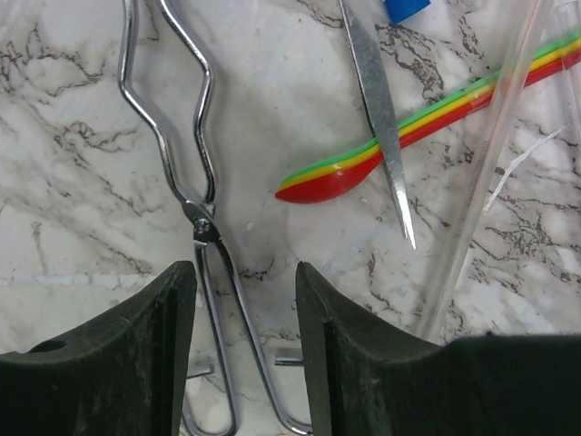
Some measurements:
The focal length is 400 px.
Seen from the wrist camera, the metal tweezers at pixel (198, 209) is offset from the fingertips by 0.7 inches to the left.
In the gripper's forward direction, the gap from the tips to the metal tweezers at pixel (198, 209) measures 0.9 inches.
